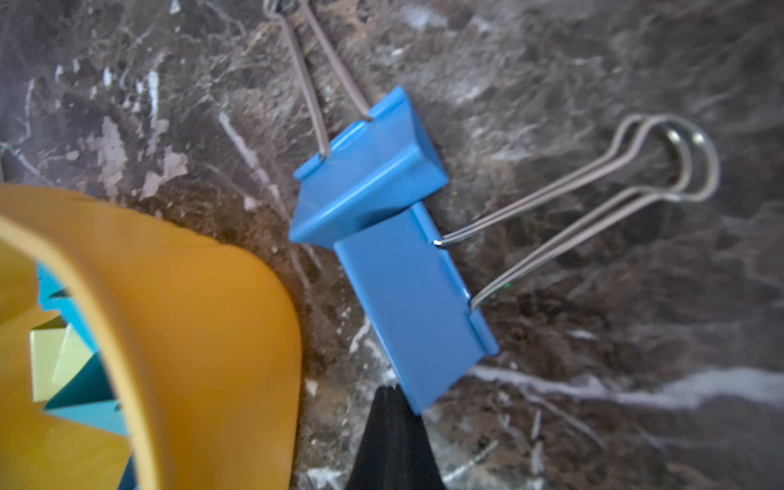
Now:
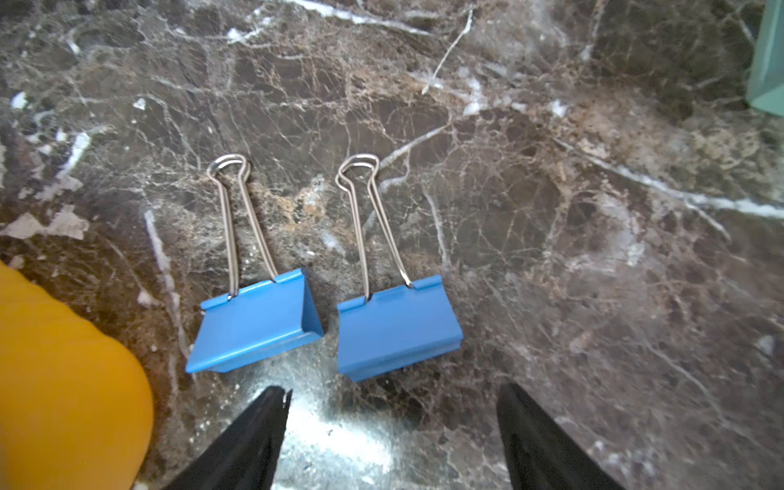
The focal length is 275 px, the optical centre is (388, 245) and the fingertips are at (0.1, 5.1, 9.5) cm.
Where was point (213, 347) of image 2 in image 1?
[318, 202]
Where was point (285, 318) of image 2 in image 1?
[394, 147]
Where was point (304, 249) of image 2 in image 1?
[387, 52]
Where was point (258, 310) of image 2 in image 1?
[358, 157]
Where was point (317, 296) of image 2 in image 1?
[424, 106]
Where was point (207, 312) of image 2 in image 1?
[303, 183]
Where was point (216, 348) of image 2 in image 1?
[321, 201]
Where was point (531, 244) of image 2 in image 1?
out of view
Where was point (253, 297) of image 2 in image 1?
[349, 149]
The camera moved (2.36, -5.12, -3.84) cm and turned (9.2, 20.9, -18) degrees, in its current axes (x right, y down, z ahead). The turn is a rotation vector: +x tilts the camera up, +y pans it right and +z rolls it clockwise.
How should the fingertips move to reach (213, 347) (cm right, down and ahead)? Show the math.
Same point in image 1: (318, 202)
Lens distortion: small
With the camera's turn undone = (318, 202) rotated by (-9.2, -20.9, 18) degrees = (212, 203)
Disparity in y = 203 - 347 = -144 px
Pixels from centre = 203 - 245 = -42 px
Depth = (focal length × move down - pixels from centre × move ahead) / disparity = (275 × (-5.12) - (-42) × (-3.84)) / (-144) = (-1408 - 161.28) / (-144) = -1569.28 / (-144) = 10.9 cm
Right of the camera ≈ -7.0 cm
Down from the camera ≈ 3.8 cm
Offset = (right, down, depth) - fingertips = (-7.0, 3.8, 10.9) - (0.1, 5.1, 9.5) = (-7.1, -1.3, 1.4) cm
Is that point where the fingertips would close? no
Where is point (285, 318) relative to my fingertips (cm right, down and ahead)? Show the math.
Same point in image 1: (394, 147)
Lens distortion: small
With the camera's turn undone = (394, 147) rotated by (-9.2, -20.9, 18) degrees = (317, 182)
Disparity in y = 182 - 318 = -136 px
Pixels from centre = 182 - 245 = -63 px
Depth = (focal length × move down - pixels from centre × move ahead) / disparity = (275 × (-5.12) - (-63) × (-3.84)) / (-136) = (-1408 - 241.92) / (-136) = -1649.92 / (-136) = 12.1 cm
Right of the camera ≈ -4.5 cm
Down from the camera ≈ 3.0 cm
Offset = (right, down, depth) - fingertips = (-4.5, 3.0, 12.1) - (0.1, 5.1, 9.5) = (-4.6, -2.1, 2.6) cm
Is that point where the fingertips would close? no
